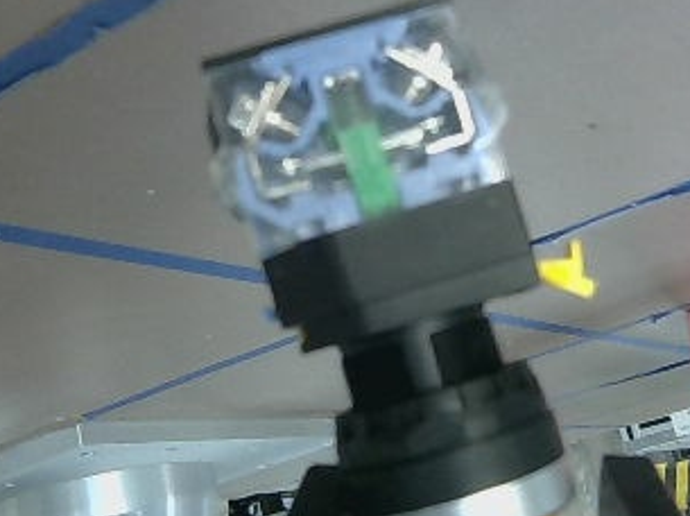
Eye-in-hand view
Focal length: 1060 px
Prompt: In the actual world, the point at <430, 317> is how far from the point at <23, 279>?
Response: 21.9 centimeters.

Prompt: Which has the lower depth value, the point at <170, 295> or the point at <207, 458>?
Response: The point at <170, 295>.

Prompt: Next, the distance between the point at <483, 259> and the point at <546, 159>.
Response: 19.6 centimeters.

